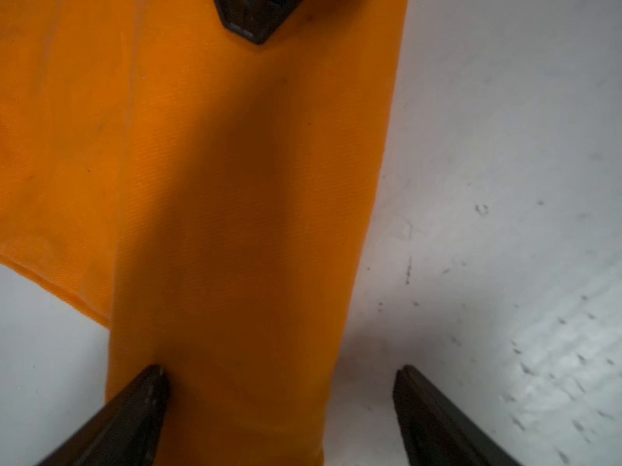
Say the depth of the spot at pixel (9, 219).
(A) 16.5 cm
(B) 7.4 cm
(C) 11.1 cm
(A)
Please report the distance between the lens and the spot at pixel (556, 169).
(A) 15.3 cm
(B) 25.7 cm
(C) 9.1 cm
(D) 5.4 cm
(C)
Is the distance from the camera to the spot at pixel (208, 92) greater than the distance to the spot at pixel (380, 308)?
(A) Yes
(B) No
(B)
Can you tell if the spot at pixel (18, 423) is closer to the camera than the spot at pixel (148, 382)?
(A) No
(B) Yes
(A)
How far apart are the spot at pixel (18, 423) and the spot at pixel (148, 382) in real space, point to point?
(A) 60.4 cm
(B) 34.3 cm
(B)
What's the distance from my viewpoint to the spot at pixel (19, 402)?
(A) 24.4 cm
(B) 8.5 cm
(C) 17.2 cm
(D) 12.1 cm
(A)
